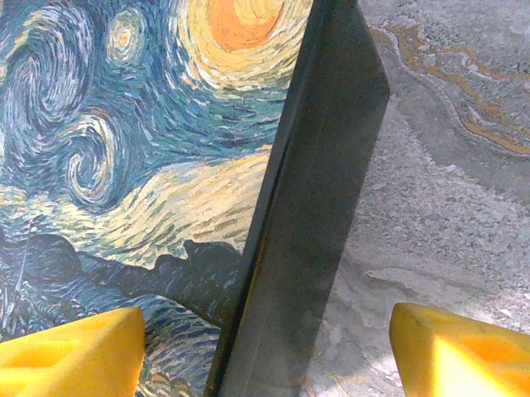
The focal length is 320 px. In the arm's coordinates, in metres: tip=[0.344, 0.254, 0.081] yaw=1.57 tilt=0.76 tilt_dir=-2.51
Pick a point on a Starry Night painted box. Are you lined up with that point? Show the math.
Starry Night painted box: at (142, 105)
Going straight down, the gripper lands at: (269, 321)
Offset right in the image ≈ -0.031 m
Offset up in the image ≈ 0.066 m
Image right, in the arm's axes = (cos(yaw), sin(yaw)) = (cos(1.57), sin(1.57)) = (0.001, 1.000)
Image up, in the arm's axes = (-sin(yaw), cos(yaw)) = (-1.000, 0.001)
Move = offset right × image right + offset up × image up = -0.031 × (0.001, 1.000) + 0.066 × (-1.000, 0.001) = (-0.066, -0.031) m
Target = tip + move = (0.344, 0.254) + (-0.066, -0.031) = (0.278, 0.223) m
Distance to move = √((-0.066)² + (-0.031)²) = 0.073 m
Lined up (within 0.02 m)? 0.073 ≥ 0.02, so no
